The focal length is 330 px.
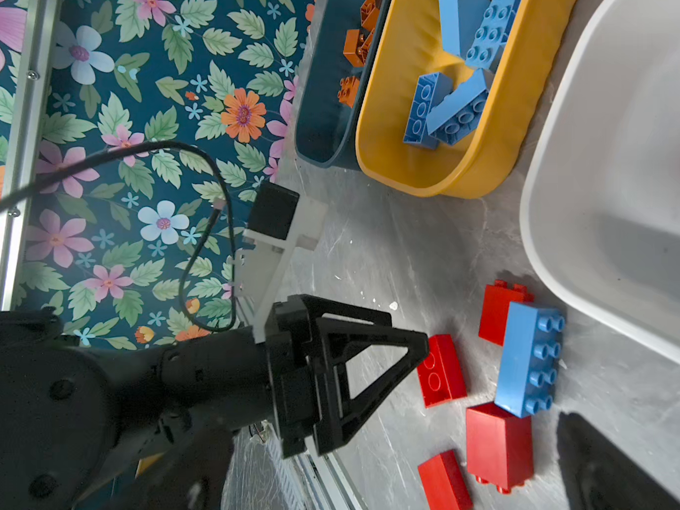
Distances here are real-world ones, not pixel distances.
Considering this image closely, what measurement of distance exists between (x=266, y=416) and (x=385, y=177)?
0.208 metres

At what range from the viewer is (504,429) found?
20.1 cm

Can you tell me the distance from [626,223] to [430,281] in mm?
162

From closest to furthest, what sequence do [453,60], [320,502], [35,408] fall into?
[35,408]
[453,60]
[320,502]

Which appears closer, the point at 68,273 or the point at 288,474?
the point at 288,474

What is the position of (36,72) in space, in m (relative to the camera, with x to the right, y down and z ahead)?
(-0.480, -0.274, 0.591)

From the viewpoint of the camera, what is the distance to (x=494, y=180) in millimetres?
242

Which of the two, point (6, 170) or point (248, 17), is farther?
point (248, 17)

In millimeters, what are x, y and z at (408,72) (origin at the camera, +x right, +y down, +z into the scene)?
(71, -174, 326)

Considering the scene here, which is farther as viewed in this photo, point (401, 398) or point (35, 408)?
point (401, 398)

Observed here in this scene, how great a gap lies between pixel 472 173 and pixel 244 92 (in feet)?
2.226

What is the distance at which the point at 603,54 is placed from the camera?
153 mm

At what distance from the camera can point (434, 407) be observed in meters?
0.289

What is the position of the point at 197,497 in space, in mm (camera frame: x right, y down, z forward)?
(-37, 60, 96)

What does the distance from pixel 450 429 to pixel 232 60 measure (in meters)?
0.766

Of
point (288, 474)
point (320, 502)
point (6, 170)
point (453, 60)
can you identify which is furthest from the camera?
point (6, 170)

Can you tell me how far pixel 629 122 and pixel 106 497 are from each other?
1.118ft

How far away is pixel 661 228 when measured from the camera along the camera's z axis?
0.162 meters

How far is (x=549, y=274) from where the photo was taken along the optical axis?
0.156 metres

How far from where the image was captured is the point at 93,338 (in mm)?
826

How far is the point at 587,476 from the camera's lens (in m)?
0.074

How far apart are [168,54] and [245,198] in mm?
304

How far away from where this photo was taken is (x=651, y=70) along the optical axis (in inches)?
6.50
